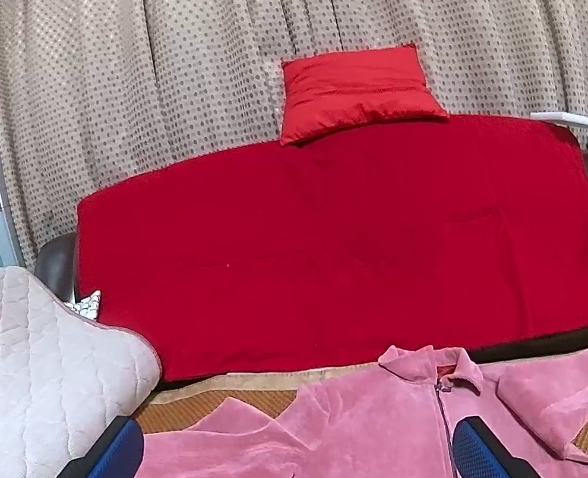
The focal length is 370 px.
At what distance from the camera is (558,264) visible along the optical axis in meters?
0.718

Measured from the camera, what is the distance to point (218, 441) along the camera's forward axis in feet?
1.663

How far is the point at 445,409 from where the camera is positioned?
20.20 inches

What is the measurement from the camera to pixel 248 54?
112.1 cm

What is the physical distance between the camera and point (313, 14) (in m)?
1.154

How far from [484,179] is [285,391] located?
2.222 ft

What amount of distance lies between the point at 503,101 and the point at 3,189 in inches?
76.23

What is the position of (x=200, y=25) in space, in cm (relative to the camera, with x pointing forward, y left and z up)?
(112.0, 32.1, 77.8)

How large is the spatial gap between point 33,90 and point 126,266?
981 millimetres

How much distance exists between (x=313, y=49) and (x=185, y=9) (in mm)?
484

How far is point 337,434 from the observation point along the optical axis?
51.6 cm

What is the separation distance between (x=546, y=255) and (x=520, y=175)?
0.697 feet

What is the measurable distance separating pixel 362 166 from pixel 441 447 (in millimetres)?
644

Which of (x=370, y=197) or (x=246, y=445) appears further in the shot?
(x=370, y=197)

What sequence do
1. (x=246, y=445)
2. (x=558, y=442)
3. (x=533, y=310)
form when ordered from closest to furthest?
(x=558, y=442) < (x=246, y=445) < (x=533, y=310)

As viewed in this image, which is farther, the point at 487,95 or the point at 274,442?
the point at 487,95

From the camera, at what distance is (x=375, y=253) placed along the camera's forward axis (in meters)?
0.810

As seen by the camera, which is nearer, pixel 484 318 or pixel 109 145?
pixel 484 318

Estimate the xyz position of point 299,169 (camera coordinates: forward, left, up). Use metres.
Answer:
(0.902, -0.012, 0.174)

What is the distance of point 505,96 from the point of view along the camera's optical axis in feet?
3.470

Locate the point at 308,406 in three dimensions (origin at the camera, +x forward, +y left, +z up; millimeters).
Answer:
(574, -25, -282)

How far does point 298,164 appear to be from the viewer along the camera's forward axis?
906mm

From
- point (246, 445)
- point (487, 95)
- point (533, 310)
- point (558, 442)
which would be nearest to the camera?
point (558, 442)
